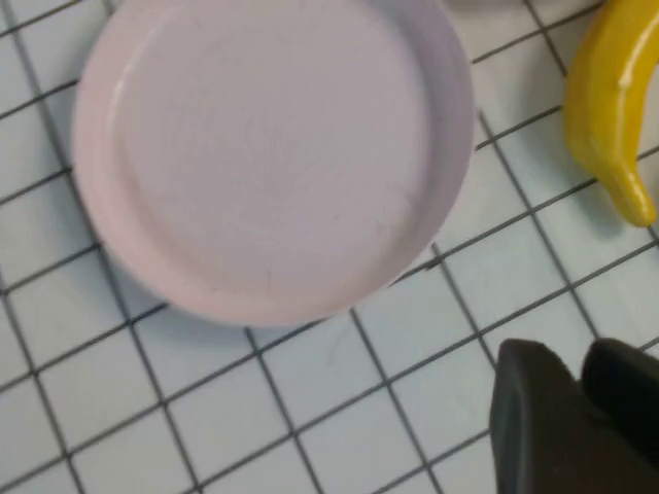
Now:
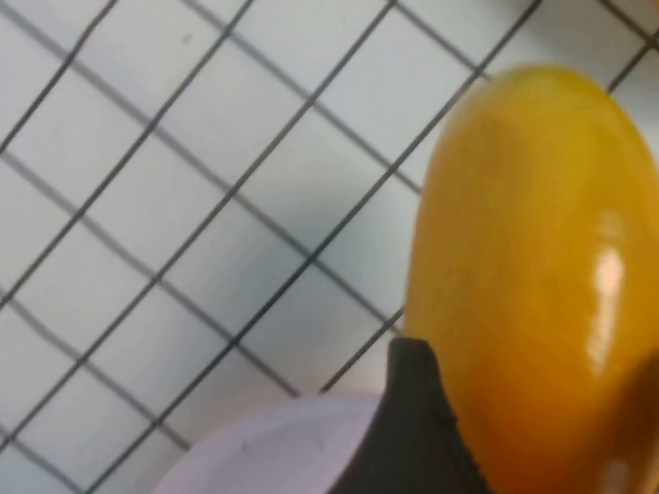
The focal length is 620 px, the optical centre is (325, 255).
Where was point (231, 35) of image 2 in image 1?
out of view
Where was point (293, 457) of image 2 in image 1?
[244, 46]
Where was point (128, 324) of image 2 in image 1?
out of view
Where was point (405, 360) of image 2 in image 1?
on the gripper
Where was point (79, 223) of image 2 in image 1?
out of view
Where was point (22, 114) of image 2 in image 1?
out of view
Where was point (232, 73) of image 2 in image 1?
out of view
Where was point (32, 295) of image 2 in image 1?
out of view
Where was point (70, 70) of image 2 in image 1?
out of view
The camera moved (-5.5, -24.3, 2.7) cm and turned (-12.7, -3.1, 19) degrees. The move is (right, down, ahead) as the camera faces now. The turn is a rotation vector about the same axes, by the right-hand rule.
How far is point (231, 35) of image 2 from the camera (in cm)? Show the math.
In image 1: out of view, so can't triangulate
Depth by eye ≈ 24.5 cm
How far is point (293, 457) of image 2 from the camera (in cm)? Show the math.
In image 1: (244, 46)
Lens distortion: small
Corrected for the turn = (244, 46) rotated by (12.7, 3.1, -19) degrees = (178, -79)
Disparity in y = -79 - 457 = -536 px
Pixels from centre = -79 - 255 = -334 px
Depth = (focal length * move down - pixels from centre * move ahead) / disparity = (620 * (-24.3) - (-334) * 2.7) / (-536) = (-15066 - (-901.8)) / (-536) = -14164.2 / (-536) = 26.4 cm
